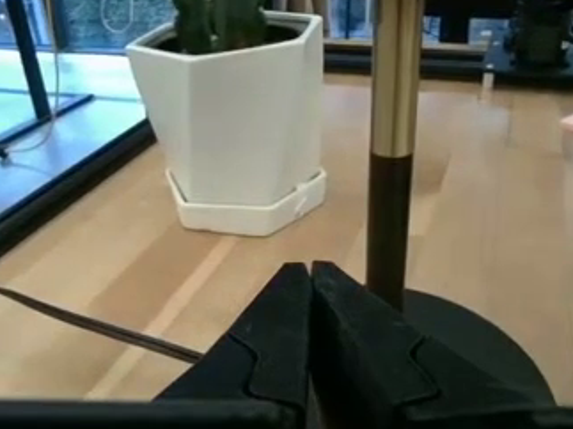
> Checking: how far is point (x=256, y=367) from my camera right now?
Approx. 6.7 centimetres.
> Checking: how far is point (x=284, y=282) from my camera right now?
Approx. 9.5 centimetres.
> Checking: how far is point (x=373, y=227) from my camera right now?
Approx. 21.7 centimetres.
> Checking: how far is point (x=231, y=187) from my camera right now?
Approx. 41.6 centimetres.
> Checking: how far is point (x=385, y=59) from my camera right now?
Approx. 18.4 centimetres.
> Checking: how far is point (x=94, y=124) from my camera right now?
Approx. 305.6 centimetres.
